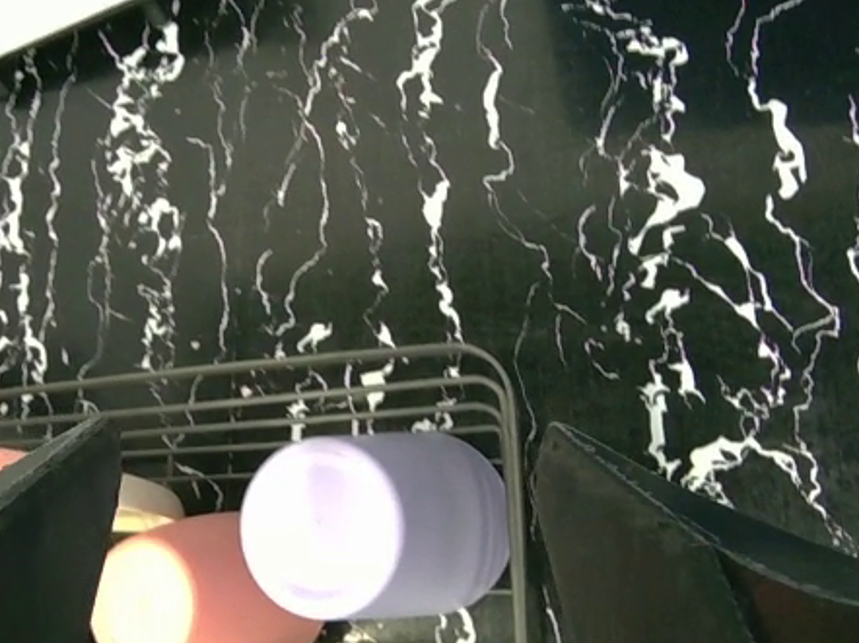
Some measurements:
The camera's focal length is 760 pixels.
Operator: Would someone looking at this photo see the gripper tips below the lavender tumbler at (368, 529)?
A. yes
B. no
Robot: B
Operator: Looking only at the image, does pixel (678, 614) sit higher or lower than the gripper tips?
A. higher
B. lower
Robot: B
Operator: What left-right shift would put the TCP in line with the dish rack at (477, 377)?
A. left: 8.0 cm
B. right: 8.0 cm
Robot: B
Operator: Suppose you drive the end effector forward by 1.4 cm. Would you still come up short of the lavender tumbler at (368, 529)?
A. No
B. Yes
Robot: B
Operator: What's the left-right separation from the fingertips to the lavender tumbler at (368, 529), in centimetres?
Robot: Right: 1.5 cm
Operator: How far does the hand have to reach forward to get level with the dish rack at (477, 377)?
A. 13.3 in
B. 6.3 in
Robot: B
